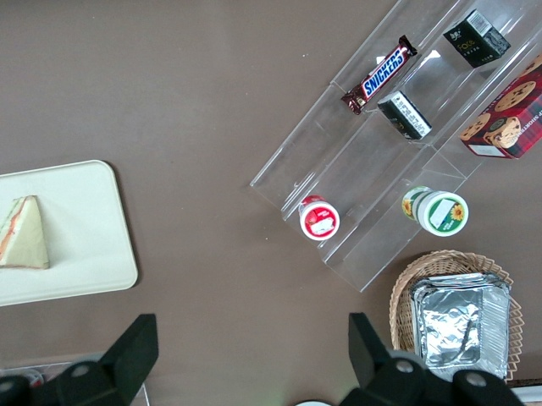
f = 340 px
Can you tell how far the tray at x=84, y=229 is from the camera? approx. 64.2 centimetres
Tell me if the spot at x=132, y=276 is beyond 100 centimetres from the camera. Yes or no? no
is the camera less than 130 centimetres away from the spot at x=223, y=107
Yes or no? yes
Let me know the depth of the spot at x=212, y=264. approx. 65.0 centimetres
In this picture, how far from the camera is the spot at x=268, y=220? approx. 63.0 centimetres
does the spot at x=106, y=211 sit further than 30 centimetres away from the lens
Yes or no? yes
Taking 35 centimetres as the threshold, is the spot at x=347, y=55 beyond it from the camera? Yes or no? yes
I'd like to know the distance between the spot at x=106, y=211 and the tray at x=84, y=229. approx. 5.9 centimetres
